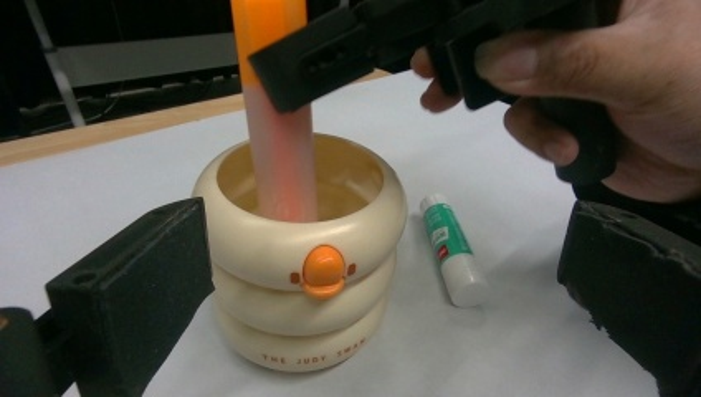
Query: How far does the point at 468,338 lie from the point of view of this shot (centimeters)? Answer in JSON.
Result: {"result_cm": 21.9}
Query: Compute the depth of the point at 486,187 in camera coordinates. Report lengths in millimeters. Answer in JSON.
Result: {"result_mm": 358}
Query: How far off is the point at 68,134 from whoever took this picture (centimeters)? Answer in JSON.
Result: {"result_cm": 41.3}
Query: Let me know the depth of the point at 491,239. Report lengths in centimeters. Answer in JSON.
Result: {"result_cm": 29.7}
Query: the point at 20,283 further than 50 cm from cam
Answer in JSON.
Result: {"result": false}
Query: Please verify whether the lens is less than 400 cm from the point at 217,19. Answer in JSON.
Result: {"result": true}
